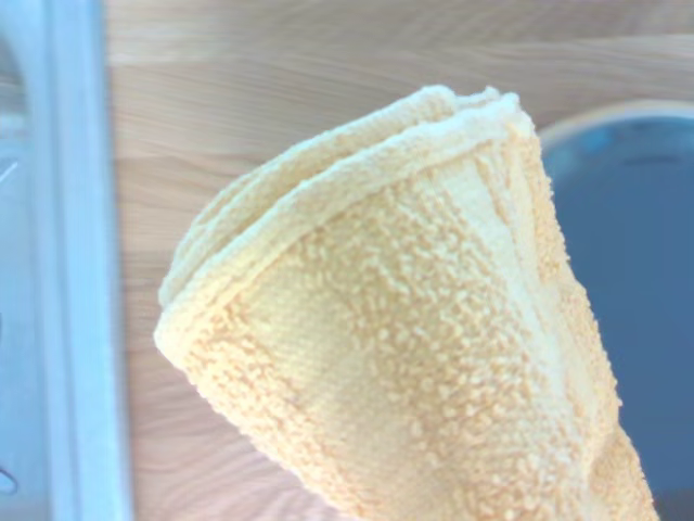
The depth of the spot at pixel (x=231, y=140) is 356 millimeters.
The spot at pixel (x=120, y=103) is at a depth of 355 millimeters.
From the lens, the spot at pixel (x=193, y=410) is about 352 millimeters away.
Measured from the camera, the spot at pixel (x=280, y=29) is 358 millimeters away.
